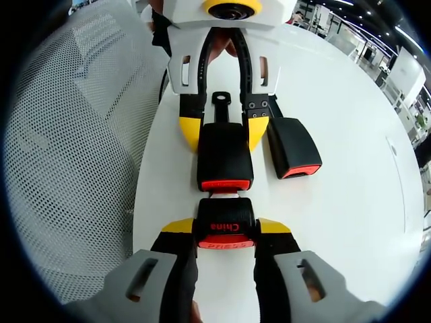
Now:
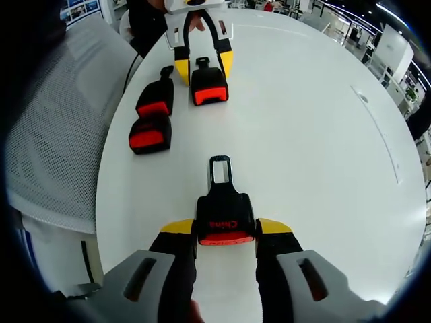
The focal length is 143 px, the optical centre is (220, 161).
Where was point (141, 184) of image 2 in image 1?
[214, 279]
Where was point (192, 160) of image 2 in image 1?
hidden
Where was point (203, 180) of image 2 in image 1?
hidden
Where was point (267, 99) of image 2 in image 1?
[339, 170]
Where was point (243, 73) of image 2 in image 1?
[315, 125]
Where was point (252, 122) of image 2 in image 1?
[330, 203]
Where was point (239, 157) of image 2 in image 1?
[318, 245]
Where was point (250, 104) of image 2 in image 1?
[328, 177]
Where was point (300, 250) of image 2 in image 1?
on the gripper
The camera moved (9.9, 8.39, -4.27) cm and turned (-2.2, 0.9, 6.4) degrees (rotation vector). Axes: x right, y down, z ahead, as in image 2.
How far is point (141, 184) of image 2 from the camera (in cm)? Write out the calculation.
In image 1: (214, 279)
Lens distortion: too large to triangulate
Depth by eye: about 14.9 cm
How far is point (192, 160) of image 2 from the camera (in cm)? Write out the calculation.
In image 1: hidden, so can't triangulate
Depth by eye: about 16.1 cm
